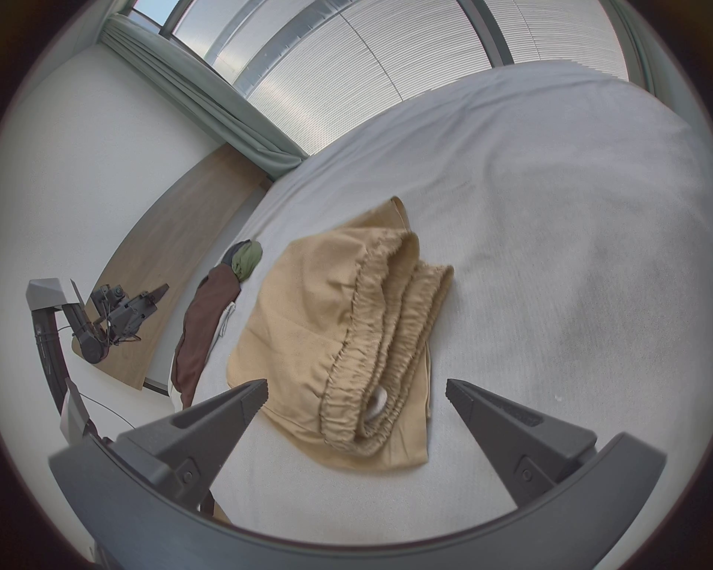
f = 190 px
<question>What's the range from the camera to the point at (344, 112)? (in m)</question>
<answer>I'd estimate 0.907m.</answer>
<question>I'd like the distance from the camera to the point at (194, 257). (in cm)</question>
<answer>Estimated at 79.9cm.</answer>
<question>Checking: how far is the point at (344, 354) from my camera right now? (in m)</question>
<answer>Maybe 0.125m.</answer>
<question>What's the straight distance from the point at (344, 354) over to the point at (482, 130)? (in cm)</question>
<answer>The distance is about 37.4cm.</answer>
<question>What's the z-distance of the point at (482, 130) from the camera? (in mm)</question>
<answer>Close to 223mm.</answer>
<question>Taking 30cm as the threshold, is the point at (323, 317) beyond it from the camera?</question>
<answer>No</answer>
